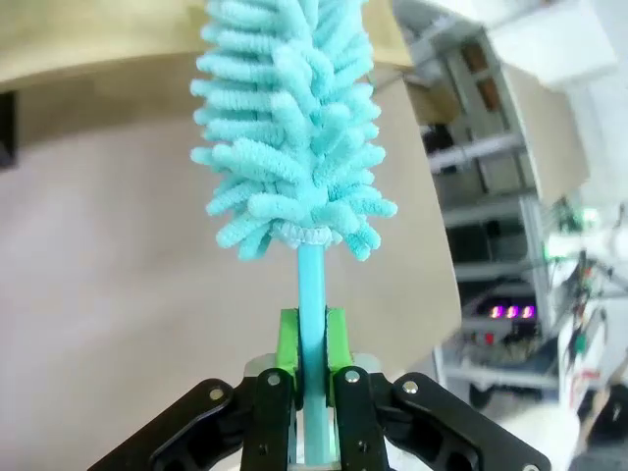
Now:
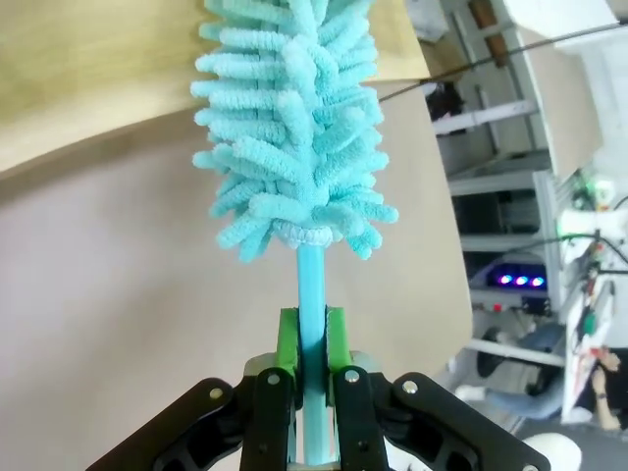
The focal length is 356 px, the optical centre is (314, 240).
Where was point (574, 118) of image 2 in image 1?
[559, 149]
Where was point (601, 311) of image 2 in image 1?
[592, 337]
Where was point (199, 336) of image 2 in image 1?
[217, 275]
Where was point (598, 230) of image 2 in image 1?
[583, 250]
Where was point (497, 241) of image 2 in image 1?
[486, 269]
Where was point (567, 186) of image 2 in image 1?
[554, 213]
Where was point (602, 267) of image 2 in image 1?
[592, 293]
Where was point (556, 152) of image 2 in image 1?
[541, 178]
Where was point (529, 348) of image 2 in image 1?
[521, 372]
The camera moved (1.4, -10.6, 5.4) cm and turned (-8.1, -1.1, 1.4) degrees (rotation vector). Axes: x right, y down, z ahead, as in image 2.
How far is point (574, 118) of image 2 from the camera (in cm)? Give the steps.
Match in image 1: (559, 149)
Lens distortion: too large to triangulate
Depth by eye ~ 124.5 cm
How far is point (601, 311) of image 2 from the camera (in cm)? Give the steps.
Match in image 1: (592, 337)
Lens distortion: too large to triangulate
Depth by eye ~ 147.7 cm
